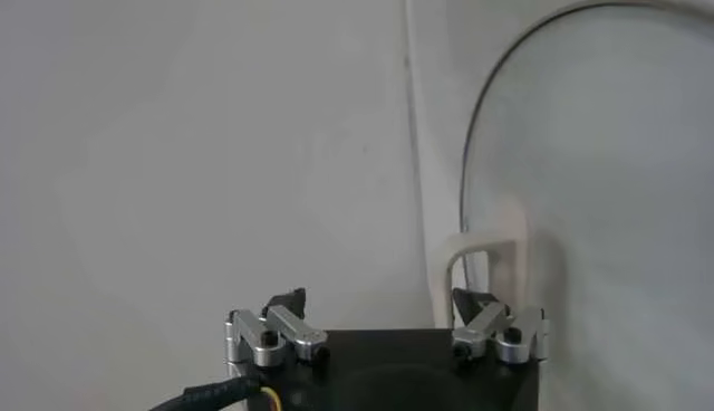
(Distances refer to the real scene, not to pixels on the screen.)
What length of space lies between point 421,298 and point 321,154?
261 mm

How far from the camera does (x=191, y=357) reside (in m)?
0.552

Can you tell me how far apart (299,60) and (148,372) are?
508mm

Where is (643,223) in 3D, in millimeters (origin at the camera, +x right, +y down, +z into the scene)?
(110, 6, 141)

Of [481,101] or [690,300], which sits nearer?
[690,300]

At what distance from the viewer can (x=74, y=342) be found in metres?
0.533

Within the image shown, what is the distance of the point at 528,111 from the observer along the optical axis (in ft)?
0.681

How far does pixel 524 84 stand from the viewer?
20.8cm

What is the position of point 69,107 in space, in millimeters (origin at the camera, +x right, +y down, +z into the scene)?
(-364, -126, 454)

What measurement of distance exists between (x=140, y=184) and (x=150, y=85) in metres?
0.129

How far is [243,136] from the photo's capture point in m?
0.478

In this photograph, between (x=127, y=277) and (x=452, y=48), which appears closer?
(x=452, y=48)

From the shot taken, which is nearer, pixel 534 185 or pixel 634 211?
pixel 634 211

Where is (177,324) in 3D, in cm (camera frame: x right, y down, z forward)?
(-26.9, 17.0, 53.7)

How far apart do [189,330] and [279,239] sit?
197 millimetres

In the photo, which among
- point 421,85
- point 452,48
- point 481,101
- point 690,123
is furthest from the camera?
point 421,85

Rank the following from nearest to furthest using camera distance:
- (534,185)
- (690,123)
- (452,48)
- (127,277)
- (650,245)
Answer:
(690,123) < (650,245) < (534,185) < (452,48) < (127,277)

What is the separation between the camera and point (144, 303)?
525mm

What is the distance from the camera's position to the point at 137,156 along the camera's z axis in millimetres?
474

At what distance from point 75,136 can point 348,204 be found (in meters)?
0.361

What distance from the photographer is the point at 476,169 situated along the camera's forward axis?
0.293 m

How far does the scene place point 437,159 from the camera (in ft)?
1.315

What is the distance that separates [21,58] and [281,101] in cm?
31.0
